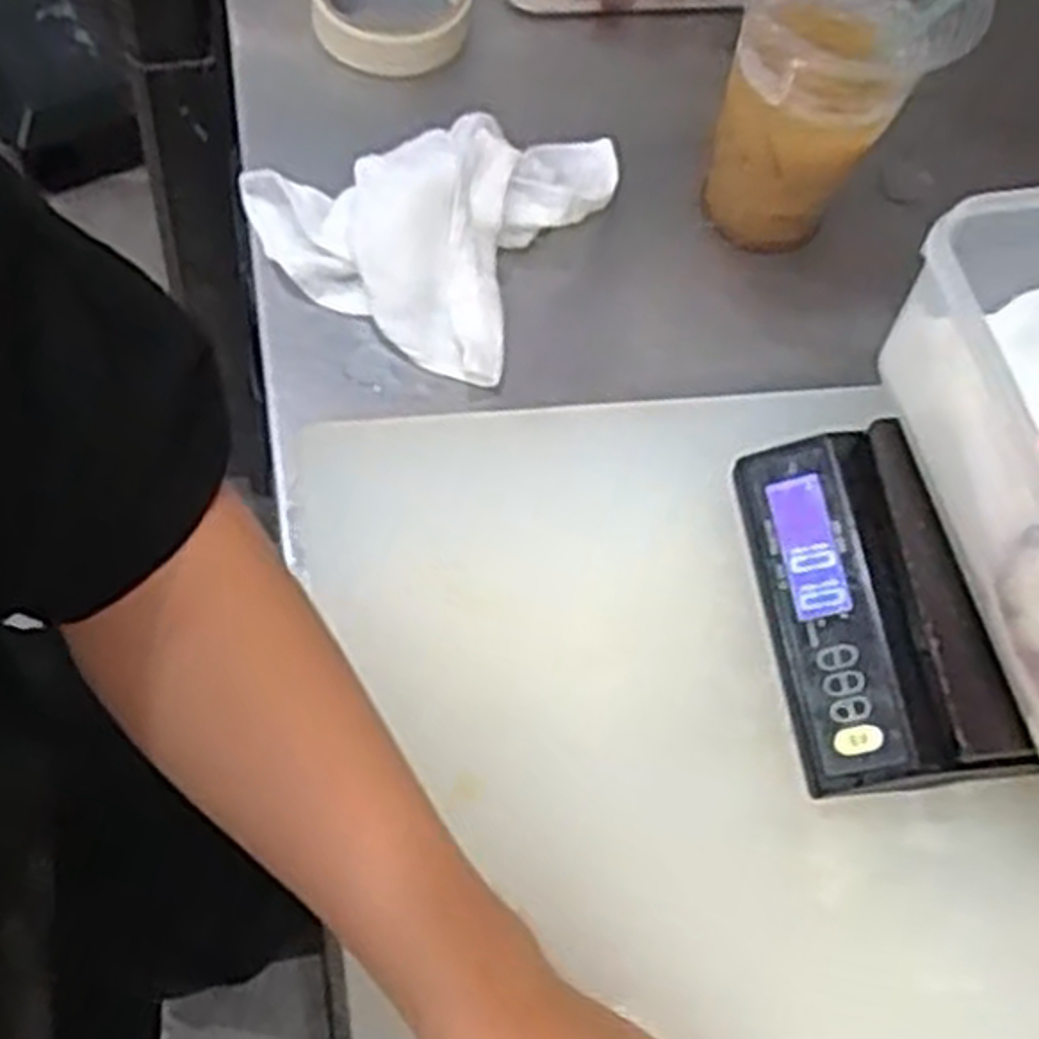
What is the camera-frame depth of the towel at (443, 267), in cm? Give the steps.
Opposite edges: (241, 193), (617, 193)
True size across the view ≈ 18.3 cm
Size in pixels = 617 − 241 = 376 px
Focal length ≈ 1230 px
Depth = focal length × true size / size in pixels = 1230 × 18.3 / 376 = 59.9 cm
